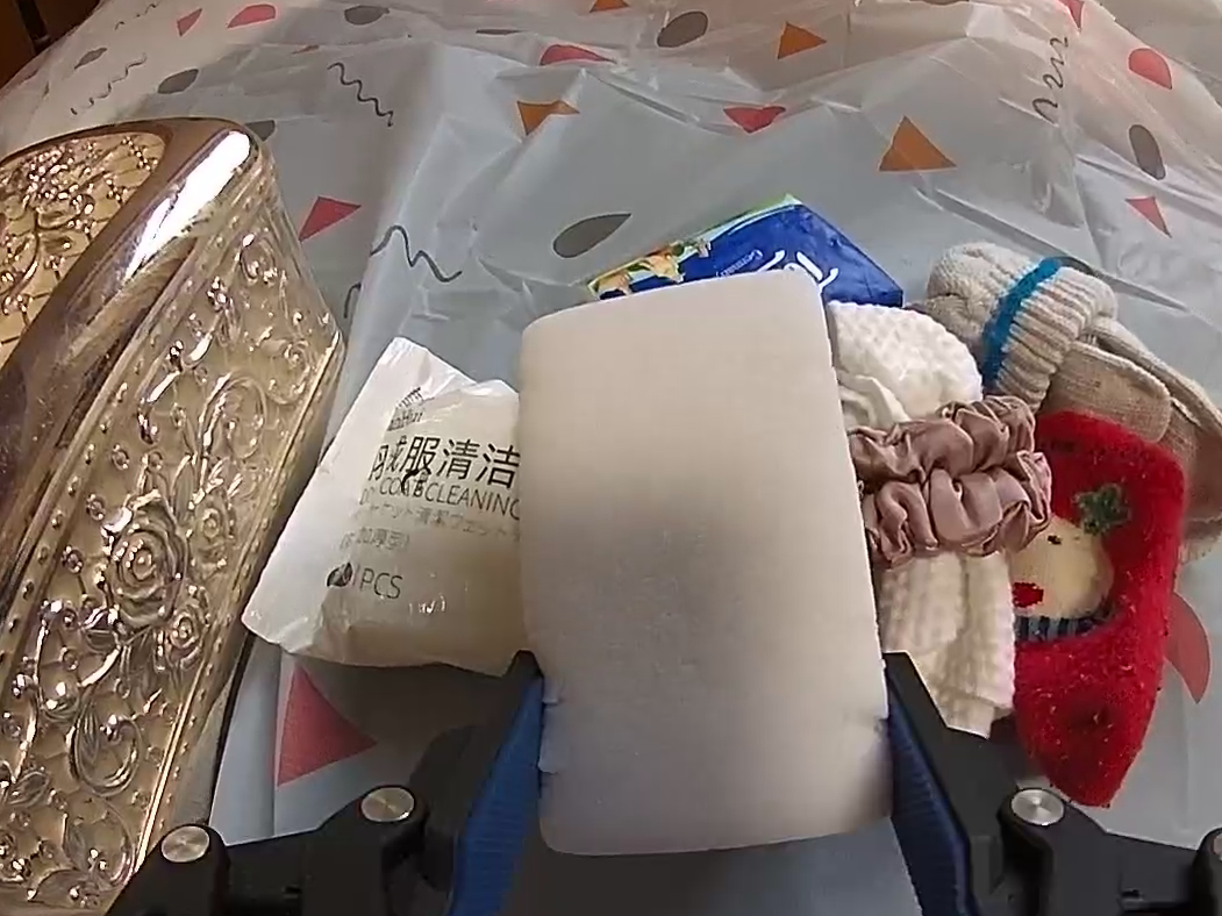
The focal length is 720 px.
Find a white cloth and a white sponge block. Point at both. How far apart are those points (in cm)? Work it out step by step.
White cloth: at (910, 386), depth ≈ 16.2 cm
White sponge block: at (697, 546), depth ≈ 11.1 cm
Difference across the image ≈ 5.9 cm
Depth difference = 16.2 - 11.1 = 5.1 cm
Distance = √(difference across the image² + depth difference²) = √(5.9² + 5.1²) = 7.8 cm
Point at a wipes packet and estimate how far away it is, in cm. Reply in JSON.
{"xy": [411, 524], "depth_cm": 14.5}
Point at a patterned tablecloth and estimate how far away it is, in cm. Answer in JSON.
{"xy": [785, 12], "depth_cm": 30.4}
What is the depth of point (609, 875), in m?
0.14
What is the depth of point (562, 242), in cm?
22.9
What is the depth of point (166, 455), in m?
0.11
